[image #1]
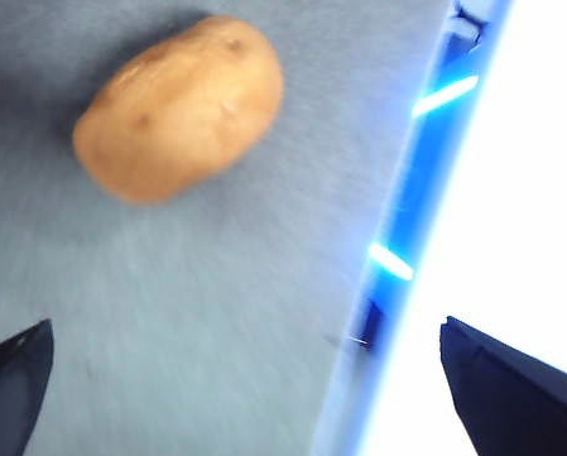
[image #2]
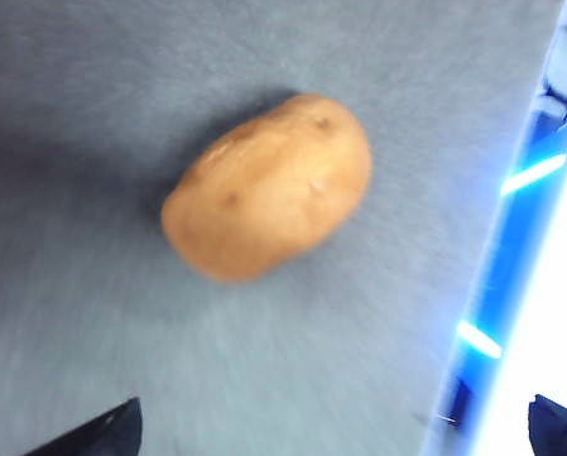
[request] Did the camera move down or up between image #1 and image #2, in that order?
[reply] Up
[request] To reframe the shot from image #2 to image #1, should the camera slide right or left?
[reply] Right
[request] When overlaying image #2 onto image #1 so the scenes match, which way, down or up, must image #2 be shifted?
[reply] Up
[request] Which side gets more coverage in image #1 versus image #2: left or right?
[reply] Right
